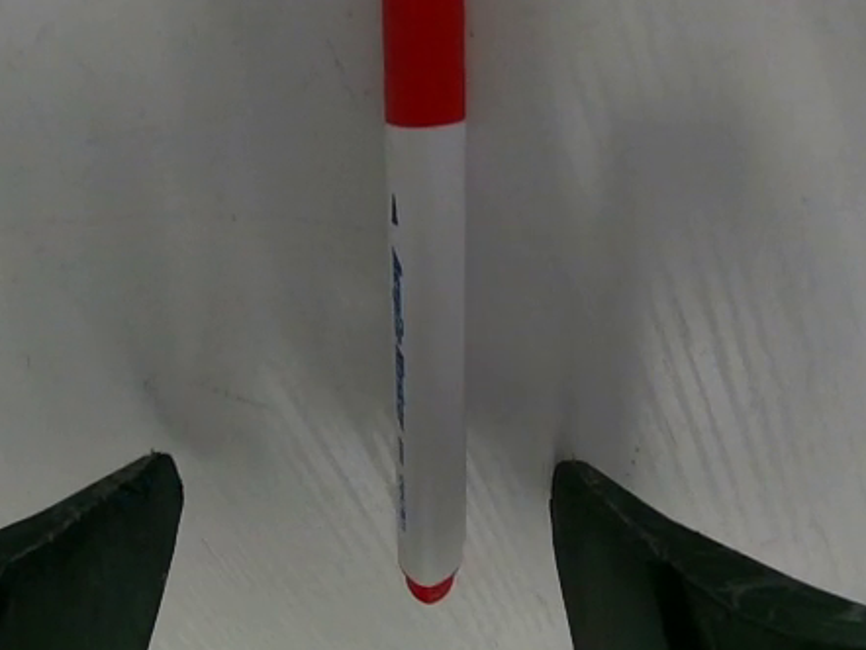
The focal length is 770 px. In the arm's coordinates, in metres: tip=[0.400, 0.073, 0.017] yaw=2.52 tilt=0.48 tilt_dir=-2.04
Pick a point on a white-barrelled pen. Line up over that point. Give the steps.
White-barrelled pen: pixel (426, 343)
Going straight down, the gripper lands at: (363, 465)
Error right in the image: about 0.013 m
Error up in the image: about 0.029 m
Image right, in the arm's axes = (cos(yaw), sin(yaw)) = (cos(2.52), sin(2.52)) = (-0.813, 0.582)
Image up, in the arm's axes = (-sin(yaw), cos(yaw)) = (-0.582, -0.813)
Move = error right * image right + error up * image up = 0.013 * (-0.813, 0.582) + 0.029 * (-0.582, -0.813) = (-0.027, -0.016) m
Goal = tip + move = (0.400, 0.073) + (-0.027, -0.016) = (0.373, 0.057) m
Length of the move = sqrt((-0.027)^2 + (-0.016)^2) = 0.031 m
Lined up before moving (within 0.02 m)? 0.031 >= 0.02, so no
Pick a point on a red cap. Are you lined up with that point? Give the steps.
Red cap: pixel (426, 14)
Going straight down, the gripper lands at: (363, 465)
Error right in the image: about 0.012 m
Error up in the image: about 0.081 m
Image right, in the arm's axes = (cos(yaw), sin(yaw)) = (cos(2.52), sin(2.52)) = (-0.813, 0.582)
Image up, in the arm's axes = (-sin(yaw), cos(yaw)) = (-0.582, -0.813)
Move = error right * image right + error up * image up = 0.012 * (-0.813, 0.582) + 0.081 * (-0.582, -0.813) = (-0.057, -0.059) m
Goal = tip + move = (0.400, 0.073) + (-0.057, -0.059) = (0.343, 0.014) m
Length of the move = sqrt((-0.057)^2 + (-0.059)^2) = 0.082 m
Lined up (within 0.02 m)? 0.082 >= 0.02, so no
